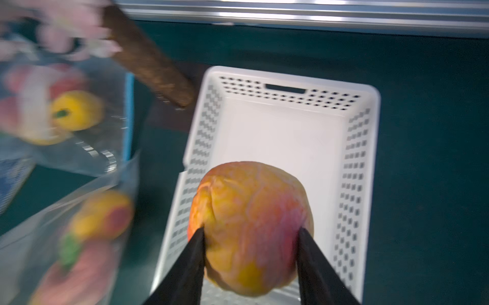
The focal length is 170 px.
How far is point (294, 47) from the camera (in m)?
0.34
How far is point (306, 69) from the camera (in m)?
0.33
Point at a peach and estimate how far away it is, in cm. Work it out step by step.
Position in the image: (250, 208)
Endpoints: (191, 205), (296, 247)
Span in pixels = sqrt((296 - 191)^2 + (247 - 205)^2) = 113 px
True span: about 5.7 cm
Depth = focal length * true span / span in pixels = 170 * 5.7 / 113 = 8.6 cm
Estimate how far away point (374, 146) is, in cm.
22.4
